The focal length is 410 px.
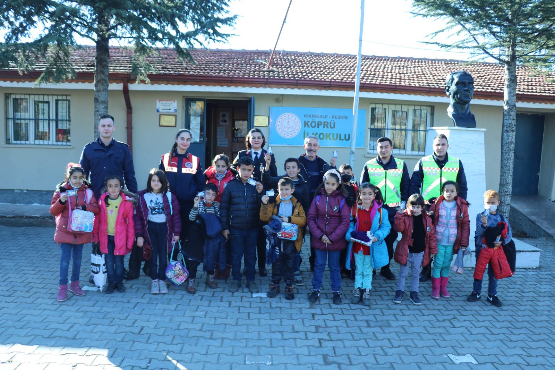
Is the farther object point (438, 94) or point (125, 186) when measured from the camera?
point (438, 94)

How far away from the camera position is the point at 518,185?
1075cm

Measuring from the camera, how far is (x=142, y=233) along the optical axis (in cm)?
478

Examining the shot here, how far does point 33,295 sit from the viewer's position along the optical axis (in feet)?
15.1

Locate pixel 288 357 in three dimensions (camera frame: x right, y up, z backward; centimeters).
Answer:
(9, -145, -345)

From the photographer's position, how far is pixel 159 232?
4.78m

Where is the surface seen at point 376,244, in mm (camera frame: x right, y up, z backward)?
(1127, -671, -4672)

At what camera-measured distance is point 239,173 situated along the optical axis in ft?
16.1

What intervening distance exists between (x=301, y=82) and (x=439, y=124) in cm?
368

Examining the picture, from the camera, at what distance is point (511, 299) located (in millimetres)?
5020

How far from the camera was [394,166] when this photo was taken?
5.35m

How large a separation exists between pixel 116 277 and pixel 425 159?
163 inches

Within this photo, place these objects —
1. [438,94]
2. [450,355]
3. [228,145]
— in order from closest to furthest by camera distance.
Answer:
1. [450,355]
2. [438,94]
3. [228,145]

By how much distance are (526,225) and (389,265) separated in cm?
461

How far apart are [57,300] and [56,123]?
6600 millimetres

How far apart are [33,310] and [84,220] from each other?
101 centimetres

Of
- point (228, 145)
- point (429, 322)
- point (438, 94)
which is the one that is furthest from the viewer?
point (228, 145)

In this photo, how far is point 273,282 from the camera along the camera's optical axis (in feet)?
15.9

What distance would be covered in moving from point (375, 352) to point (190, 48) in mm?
6135

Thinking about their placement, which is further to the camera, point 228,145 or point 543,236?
point 228,145

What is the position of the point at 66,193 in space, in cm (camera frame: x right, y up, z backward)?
(-226, -9, -441)

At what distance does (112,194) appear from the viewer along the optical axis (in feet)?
15.3

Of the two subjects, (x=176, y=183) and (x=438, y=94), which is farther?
(x=438, y=94)
